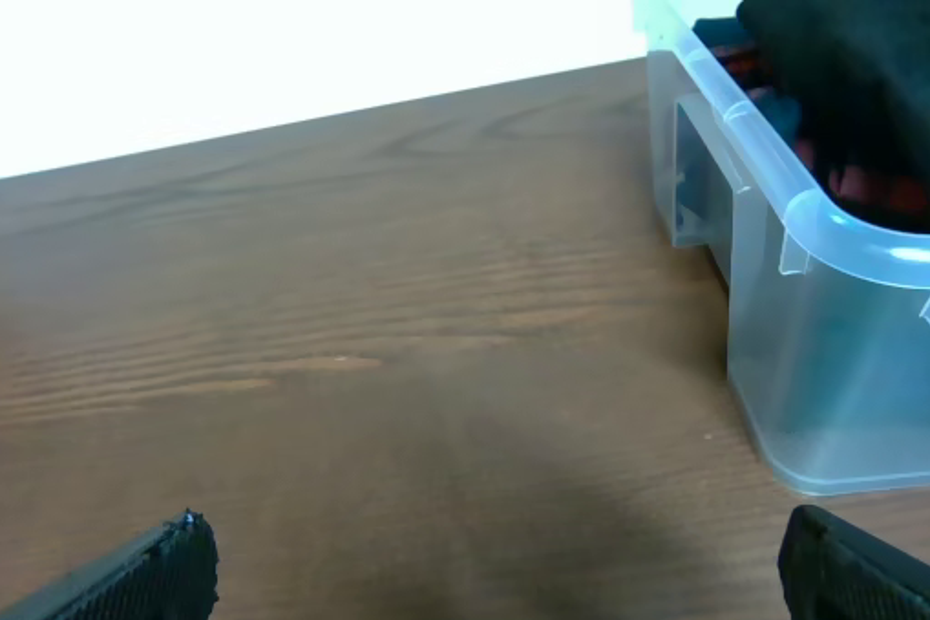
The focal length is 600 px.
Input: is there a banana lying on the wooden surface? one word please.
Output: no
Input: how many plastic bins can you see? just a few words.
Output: one plastic bin
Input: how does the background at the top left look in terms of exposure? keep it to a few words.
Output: very bright, blown out white
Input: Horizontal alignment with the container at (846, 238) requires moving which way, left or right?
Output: right
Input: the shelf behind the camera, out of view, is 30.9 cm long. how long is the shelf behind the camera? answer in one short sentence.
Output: the shelf behind the camera is 30.9 cm long.
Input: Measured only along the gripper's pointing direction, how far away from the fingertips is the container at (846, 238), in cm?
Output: ~7.0 cm
